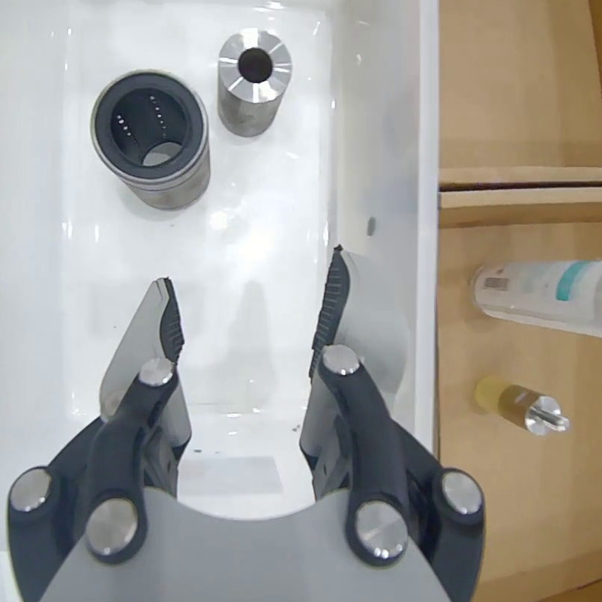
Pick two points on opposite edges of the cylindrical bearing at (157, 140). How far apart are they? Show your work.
True size ≈ 4.9 cm
Opposite edges: (93, 140), (207, 140)
Apparent size = 207 - 93 = 114 px
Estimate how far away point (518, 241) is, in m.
0.251
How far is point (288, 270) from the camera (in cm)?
23.7
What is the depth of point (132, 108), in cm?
16.8
